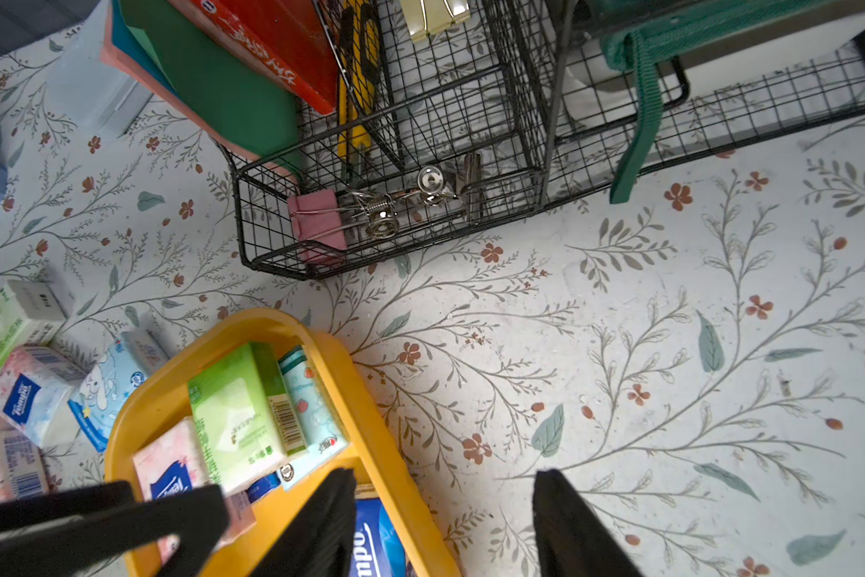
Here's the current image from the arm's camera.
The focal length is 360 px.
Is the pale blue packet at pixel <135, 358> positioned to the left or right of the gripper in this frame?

Left

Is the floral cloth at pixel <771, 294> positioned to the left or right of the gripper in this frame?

Right

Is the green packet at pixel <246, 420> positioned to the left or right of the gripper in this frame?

Left

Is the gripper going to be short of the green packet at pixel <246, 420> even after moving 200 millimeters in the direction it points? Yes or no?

No

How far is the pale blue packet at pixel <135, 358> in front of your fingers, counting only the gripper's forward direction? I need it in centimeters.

17 centimeters

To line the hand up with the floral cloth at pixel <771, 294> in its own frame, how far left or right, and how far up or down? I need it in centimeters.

Right: 20 centimeters / down: 2 centimeters

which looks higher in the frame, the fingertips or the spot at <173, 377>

The spot at <173, 377>

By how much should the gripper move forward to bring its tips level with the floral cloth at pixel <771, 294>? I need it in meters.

0.14 meters

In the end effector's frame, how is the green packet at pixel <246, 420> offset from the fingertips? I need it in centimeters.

Left: 13 centimeters / down: 8 centimeters / forward: 10 centimeters

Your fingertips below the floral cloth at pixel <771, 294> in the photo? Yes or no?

Yes

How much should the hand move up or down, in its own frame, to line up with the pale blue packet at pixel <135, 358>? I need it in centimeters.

Down: 10 centimeters

